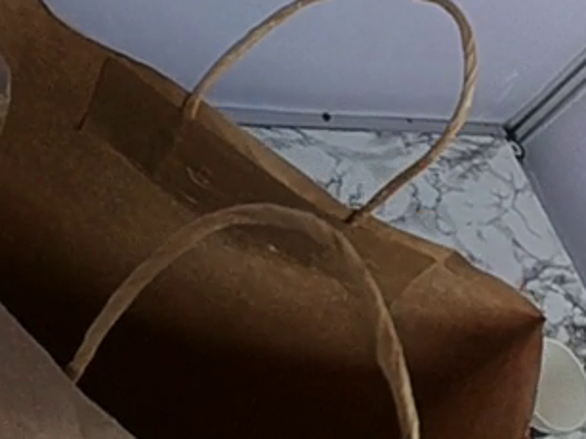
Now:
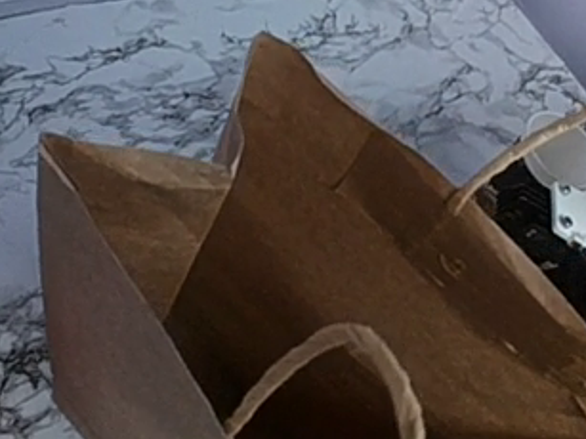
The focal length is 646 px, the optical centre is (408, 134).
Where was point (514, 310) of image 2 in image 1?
moved
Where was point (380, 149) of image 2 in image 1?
moved
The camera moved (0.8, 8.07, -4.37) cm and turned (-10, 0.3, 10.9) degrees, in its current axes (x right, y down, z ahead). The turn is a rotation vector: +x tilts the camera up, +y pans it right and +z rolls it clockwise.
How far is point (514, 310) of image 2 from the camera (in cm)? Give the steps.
Match in image 1: it moved, so can't triangulate
Depth by eye ≈ 21.7 cm
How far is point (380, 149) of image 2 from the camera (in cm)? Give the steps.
Match in image 1: it moved, so can't triangulate
Depth by eye ≈ 22.1 cm
